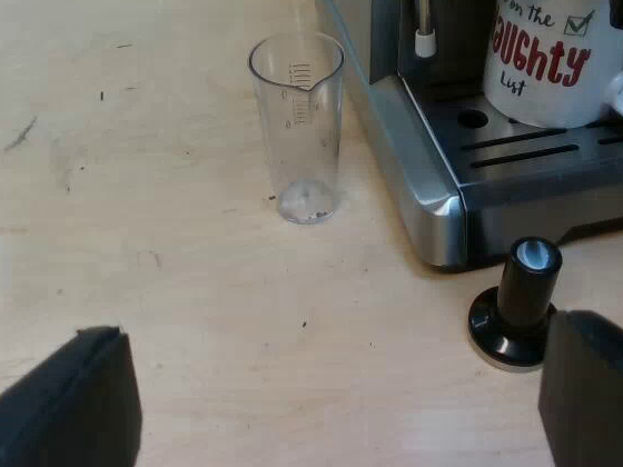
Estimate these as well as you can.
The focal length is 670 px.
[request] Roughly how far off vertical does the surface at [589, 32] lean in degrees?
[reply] 2°
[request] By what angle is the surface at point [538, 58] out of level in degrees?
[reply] 88°
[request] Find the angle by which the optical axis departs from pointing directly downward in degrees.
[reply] 41°
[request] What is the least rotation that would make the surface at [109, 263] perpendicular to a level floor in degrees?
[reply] 90°
